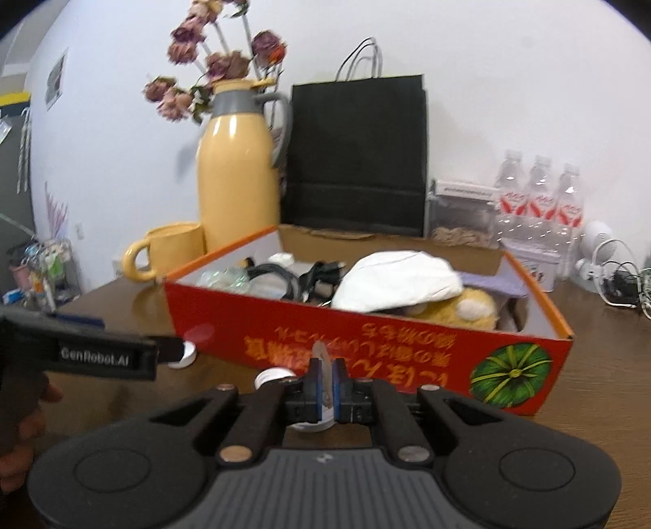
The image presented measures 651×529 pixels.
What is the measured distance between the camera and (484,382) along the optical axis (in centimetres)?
17.7

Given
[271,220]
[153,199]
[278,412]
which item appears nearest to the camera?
[278,412]

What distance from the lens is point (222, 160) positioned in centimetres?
40.4

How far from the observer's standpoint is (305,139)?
0.499 metres

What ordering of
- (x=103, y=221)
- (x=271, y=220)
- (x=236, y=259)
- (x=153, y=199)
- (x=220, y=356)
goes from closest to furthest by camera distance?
(x=220, y=356) < (x=236, y=259) < (x=271, y=220) < (x=153, y=199) < (x=103, y=221)

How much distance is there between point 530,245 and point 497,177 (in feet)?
0.493

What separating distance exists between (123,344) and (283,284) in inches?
7.94

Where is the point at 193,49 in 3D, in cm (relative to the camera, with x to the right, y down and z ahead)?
(-27.3, -50.0, 42.4)

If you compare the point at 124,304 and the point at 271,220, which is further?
the point at 271,220

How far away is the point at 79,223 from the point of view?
3.752ft

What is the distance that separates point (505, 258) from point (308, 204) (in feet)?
1.144

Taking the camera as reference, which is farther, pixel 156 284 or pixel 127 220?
pixel 127 220

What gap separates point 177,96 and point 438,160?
51.7cm

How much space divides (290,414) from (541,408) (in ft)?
0.696

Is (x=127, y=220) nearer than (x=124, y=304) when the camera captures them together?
No

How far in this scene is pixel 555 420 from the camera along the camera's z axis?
0.169m

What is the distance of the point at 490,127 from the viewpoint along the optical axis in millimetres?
447

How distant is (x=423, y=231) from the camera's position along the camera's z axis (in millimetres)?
476

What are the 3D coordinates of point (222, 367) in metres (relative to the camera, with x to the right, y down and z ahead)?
(-0.088, 0.063, 0.241)

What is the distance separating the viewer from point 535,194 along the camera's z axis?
424mm

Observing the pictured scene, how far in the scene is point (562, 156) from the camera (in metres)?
0.403

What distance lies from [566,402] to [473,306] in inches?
4.88

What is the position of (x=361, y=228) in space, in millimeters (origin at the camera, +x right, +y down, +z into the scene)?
(62, -112, 511)
